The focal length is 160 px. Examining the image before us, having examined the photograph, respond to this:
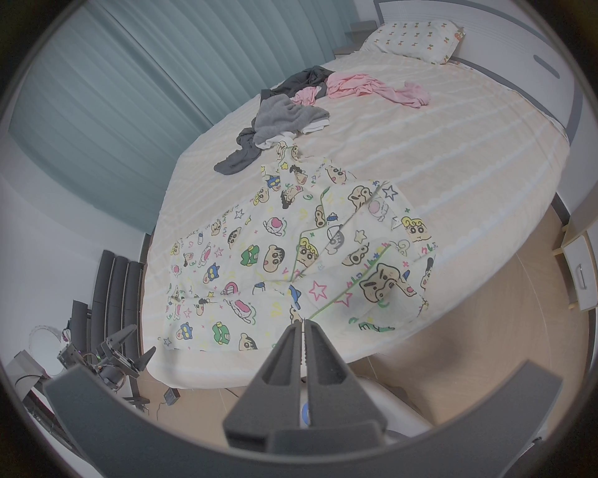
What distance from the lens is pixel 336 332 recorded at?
192 mm

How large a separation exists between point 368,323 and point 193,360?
0.367m

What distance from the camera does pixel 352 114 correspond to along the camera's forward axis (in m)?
0.380

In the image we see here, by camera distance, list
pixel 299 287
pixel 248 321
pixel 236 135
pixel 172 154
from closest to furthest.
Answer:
pixel 299 287 < pixel 248 321 < pixel 236 135 < pixel 172 154

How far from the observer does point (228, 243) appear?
356 millimetres

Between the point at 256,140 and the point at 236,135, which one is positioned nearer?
the point at 256,140

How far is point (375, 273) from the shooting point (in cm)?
19.1

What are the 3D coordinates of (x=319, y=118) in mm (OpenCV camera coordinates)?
(61, -353, 403)

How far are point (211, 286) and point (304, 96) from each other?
0.681 m

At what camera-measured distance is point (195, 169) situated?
0.681m

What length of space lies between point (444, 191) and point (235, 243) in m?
0.414

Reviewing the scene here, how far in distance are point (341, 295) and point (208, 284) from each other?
29.5 centimetres

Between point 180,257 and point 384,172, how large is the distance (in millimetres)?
571

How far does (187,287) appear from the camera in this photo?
34.6 centimetres

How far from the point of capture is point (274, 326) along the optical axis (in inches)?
8.86

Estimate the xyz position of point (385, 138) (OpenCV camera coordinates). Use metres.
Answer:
(0.196, -0.224, 0.299)

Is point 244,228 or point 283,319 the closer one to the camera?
point 283,319

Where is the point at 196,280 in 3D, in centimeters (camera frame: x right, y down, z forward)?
(-25.0, 10.2, 34.6)

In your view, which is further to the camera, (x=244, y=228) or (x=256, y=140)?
(x=256, y=140)

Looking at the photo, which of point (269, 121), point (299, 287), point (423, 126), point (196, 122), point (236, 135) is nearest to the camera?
point (299, 287)

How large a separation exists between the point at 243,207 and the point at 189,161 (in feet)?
2.586

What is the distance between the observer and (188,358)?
26.7 cm

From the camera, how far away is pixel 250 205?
1.208ft
